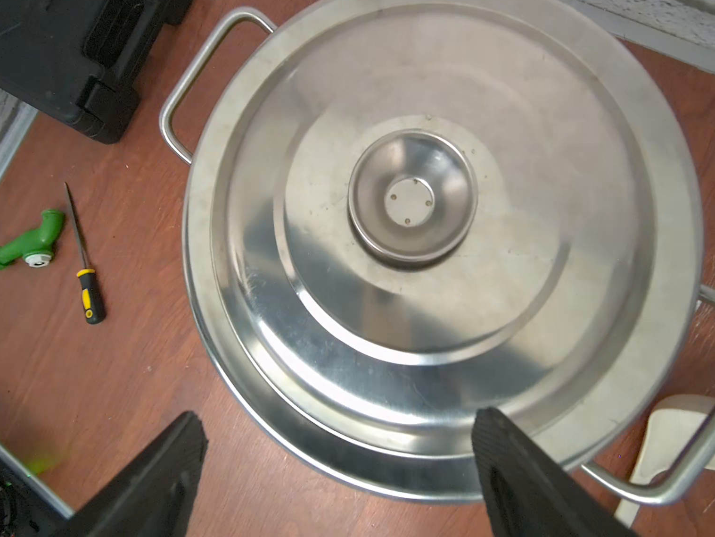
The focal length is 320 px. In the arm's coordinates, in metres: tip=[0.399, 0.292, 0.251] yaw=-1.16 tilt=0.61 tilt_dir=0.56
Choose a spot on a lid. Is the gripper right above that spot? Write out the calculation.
Lid: at (449, 299)
Going straight down, the gripper lands at: (357, 376)
Error right in the picture ≈ 0.046 m
Error up in the picture ≈ 0.036 m
Picture right, in the arm's axes = (cos(yaw), sin(yaw)) = (cos(-1.16), sin(-1.16)) = (0.399, -0.917)
Picture up, in the arm's axes = (-sin(yaw), cos(yaw)) = (0.917, 0.399)
Move = error right × picture right + error up × picture up = 0.046 × (0.399, -0.917) + 0.036 × (0.917, 0.399) = (0.051, -0.028) m
Target = tip + move = (0.399, 0.292) + (0.051, -0.028) = (0.450, 0.264) m
Distance to move = √(0.051² + (-0.028)²) = 0.058 m
Lined up (within 0.02 m)? 0.058 ≥ 0.02, so no
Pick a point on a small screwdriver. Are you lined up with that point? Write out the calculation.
Small screwdriver: at (94, 309)
Going straight down, the gripper lands at: (357, 376)
Error right in the picture ≈ -0.303 m
Error up in the picture ≈ 0.022 m
Picture right, in the arm's axes = (cos(yaw), sin(yaw)) = (cos(-1.16), sin(-1.16)) = (0.399, -0.917)
Picture up, in the arm's axes = (-sin(yaw), cos(yaw)) = (0.917, 0.399)
Move = error right × picture right + error up × picture up = -0.303 × (0.399, -0.917) + 0.022 × (0.917, 0.399) = (-0.101, 0.287) m
Target = tip + move = (0.399, 0.292) + (-0.101, 0.287) = (0.298, 0.579) m
Distance to move = √((-0.101)² + 0.287²) = 0.304 m
Lined up (within 0.02 m)? 0.304 ≥ 0.02, so no
